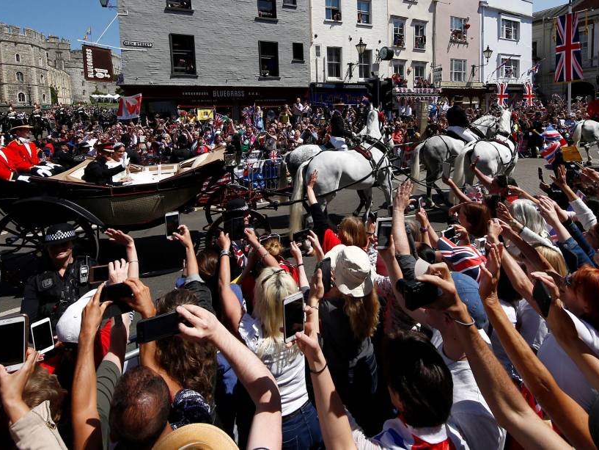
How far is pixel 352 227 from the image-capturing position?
4.01m

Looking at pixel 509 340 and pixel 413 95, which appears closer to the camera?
pixel 509 340

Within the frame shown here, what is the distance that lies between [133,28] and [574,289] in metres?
21.5

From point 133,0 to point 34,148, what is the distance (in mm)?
13747

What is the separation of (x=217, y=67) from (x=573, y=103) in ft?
84.6

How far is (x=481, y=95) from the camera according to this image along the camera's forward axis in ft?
108

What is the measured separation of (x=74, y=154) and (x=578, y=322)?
55.2 ft

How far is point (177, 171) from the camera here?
8.40m

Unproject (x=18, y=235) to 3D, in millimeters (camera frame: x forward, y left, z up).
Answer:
(6440, 4007, -146)

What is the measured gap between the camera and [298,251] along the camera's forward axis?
310 centimetres

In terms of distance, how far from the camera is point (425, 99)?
1090 inches

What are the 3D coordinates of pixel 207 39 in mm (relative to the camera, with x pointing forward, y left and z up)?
(21821, 4420, 8861)

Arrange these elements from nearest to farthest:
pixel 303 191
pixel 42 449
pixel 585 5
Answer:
1. pixel 42 449
2. pixel 303 191
3. pixel 585 5

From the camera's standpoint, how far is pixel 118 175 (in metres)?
7.83

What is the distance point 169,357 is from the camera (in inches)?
84.6

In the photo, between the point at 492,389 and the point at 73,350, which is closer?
the point at 492,389

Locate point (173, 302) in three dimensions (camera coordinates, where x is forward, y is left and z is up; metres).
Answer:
(2.39, 0.66, -0.40)

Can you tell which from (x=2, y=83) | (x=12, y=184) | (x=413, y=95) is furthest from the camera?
(x=2, y=83)

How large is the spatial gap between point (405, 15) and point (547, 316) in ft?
97.8

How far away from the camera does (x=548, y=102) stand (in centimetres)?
3730

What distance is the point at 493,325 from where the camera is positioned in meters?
1.71

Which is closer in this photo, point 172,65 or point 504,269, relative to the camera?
point 504,269

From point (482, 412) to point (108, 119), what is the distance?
28299mm
